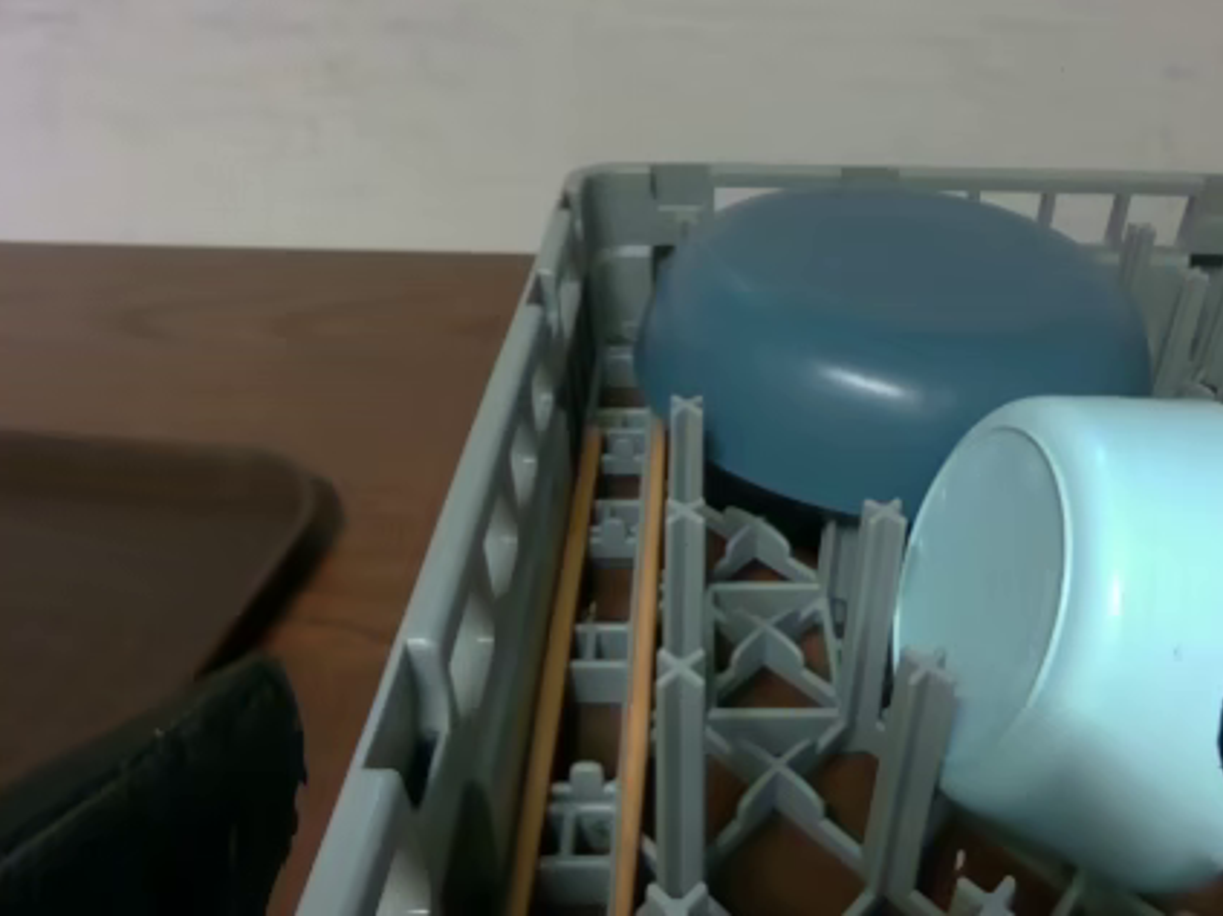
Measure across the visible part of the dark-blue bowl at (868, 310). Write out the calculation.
True size ≈ 18.0 cm
Edge pixels: (637, 351), (1146, 351)
Size in pixels = 1146 − 637 = 509 px
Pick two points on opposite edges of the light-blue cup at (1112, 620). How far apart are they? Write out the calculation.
True size ≈ 10.8 cm
Edge pixels: (1020, 841), (1204, 401)
Size in pixels = √((1204 − 1020)² + (841 − 401)²) = 477 px
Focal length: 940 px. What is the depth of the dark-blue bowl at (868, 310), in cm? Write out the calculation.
Distance from the camera = focal length × true size ÷ size in pixels = 940 × 18.0 ÷ 509 = 33.2 cm
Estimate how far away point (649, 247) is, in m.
0.474
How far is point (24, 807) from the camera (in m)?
0.066
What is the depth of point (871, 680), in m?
0.268
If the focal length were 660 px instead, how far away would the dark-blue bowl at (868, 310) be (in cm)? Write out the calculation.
Distance from the camera = focal length × true size ÷ size in pixels = 660 × 18.0 ÷ 509 = 23.3 cm
